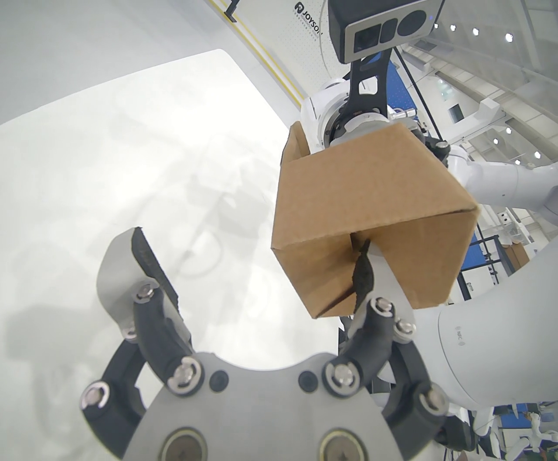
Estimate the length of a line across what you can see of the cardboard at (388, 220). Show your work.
Physical span: about 7.7 cm
Edges: (274, 219), (476, 222)
Apparent span = sqrt((476 - 274)^2 + (222 - 219)^2) = 202 px
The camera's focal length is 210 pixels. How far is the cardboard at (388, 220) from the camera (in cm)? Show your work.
Depth = focal length * physical span / apparent span = 210 * 7.7 / 202 = 8.0 cm
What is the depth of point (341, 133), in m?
0.21
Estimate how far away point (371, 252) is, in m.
0.10
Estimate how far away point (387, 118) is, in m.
0.21
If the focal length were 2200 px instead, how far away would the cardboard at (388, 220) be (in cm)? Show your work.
Depth = focal length * physical span / apparent span = 2200 * 7.7 / 202 = 83.9 cm
